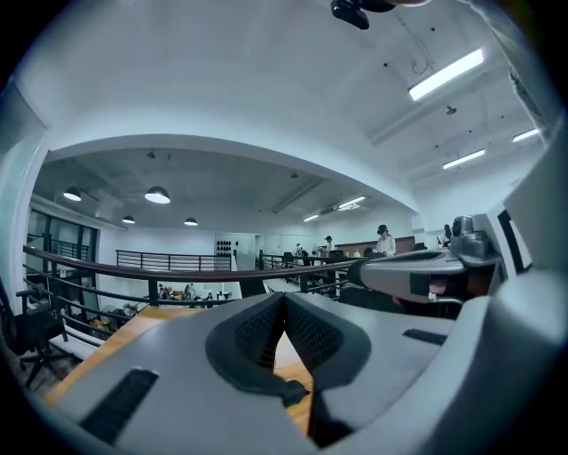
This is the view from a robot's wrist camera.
Question: Tell me: the point at column 397, row 160 or the point at column 280, row 345, which is nearer the camera?
Answer: point at column 280, row 345

Question: Let me know the depth of the point at column 375, row 150. Report lengths in m. Digits only.
Answer: 2.26

Question: Let me know the depth of the point at column 177, row 171. Report lengths in m. Digits only.
Answer: 2.90

